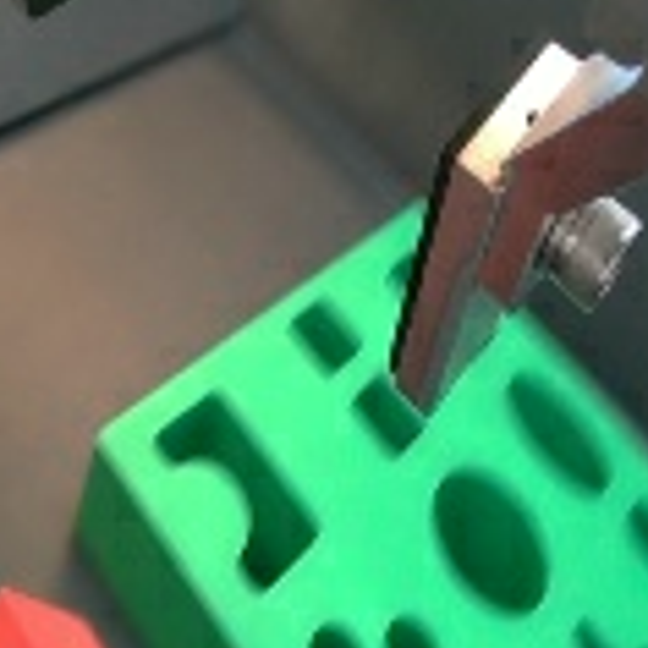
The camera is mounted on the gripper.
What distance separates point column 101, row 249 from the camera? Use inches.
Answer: It's 17.2 inches away.
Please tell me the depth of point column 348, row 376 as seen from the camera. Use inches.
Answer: About 15.3 inches.
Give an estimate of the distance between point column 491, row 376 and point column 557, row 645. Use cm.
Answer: About 10.5 centimetres apart.
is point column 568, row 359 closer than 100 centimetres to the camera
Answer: yes
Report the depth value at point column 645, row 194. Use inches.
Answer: The camera is 20.1 inches from point column 645, row 194.
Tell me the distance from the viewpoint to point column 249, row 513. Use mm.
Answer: It's 364 millimetres away.
